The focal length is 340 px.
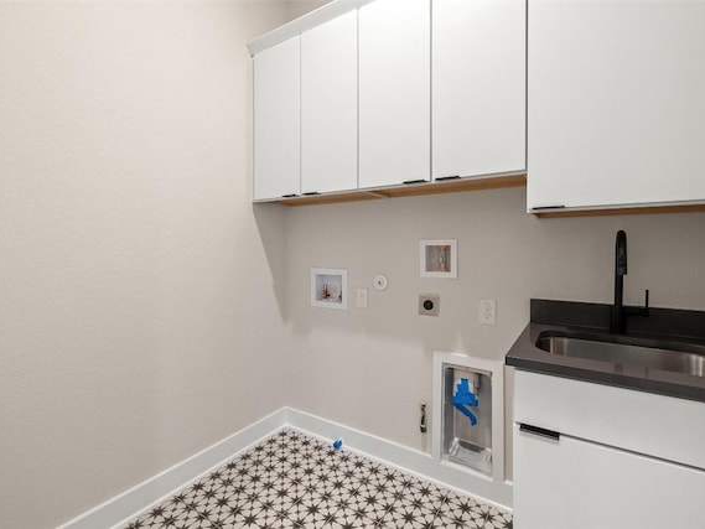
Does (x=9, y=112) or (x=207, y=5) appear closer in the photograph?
(x=9, y=112)

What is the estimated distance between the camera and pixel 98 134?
1.45 metres

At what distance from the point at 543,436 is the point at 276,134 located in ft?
6.07

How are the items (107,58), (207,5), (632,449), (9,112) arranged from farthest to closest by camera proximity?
(207,5) > (107,58) > (9,112) > (632,449)

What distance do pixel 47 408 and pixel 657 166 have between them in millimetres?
2282

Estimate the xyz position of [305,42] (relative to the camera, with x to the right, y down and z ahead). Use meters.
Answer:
(-0.25, -1.17, 1.82)

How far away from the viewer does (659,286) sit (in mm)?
1301

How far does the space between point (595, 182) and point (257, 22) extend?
80.9 inches

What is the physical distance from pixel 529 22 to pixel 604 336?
119cm

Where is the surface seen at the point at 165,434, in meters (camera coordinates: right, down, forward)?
(-0.92, 0.83, 1.71)

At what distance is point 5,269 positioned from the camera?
124cm

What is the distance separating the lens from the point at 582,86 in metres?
1.12

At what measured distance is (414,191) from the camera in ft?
5.68

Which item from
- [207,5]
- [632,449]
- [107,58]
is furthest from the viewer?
[207,5]

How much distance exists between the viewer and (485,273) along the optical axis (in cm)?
164

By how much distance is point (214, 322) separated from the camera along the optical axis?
6.31ft

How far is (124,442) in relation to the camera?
1.56 m

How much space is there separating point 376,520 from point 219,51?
2.46 metres

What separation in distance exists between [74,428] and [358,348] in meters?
1.33

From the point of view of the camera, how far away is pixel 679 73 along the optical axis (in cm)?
100

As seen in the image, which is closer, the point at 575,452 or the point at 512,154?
the point at 575,452

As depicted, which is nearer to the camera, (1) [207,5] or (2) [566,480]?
(2) [566,480]

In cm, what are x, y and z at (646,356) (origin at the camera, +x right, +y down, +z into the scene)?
(108, 34, 124)
